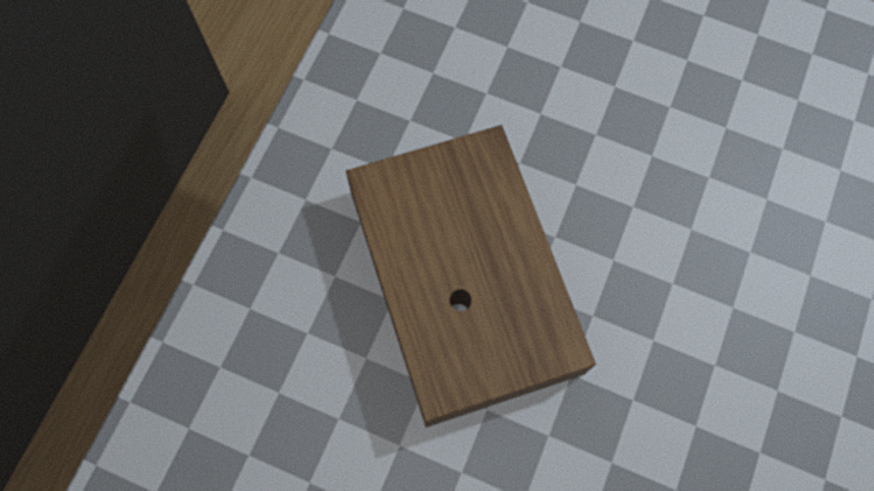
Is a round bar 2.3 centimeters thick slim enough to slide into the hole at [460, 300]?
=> nope
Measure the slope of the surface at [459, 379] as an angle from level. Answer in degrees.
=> 0 deg
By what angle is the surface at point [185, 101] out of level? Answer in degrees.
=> 90 deg
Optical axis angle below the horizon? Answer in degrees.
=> 72 deg
